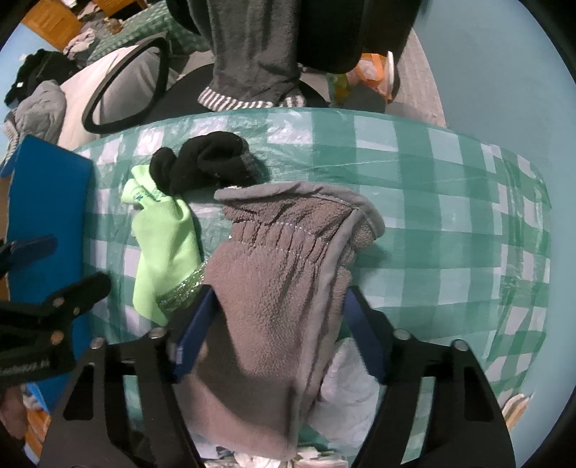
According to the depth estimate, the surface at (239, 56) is 35.1 centimetres from the camera.
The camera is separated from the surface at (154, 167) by 14.6 centimetres.
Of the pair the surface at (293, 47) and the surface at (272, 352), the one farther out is the surface at (293, 47).
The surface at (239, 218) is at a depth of 11.1 centimetres.
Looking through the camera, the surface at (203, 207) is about 16.7 centimetres away.
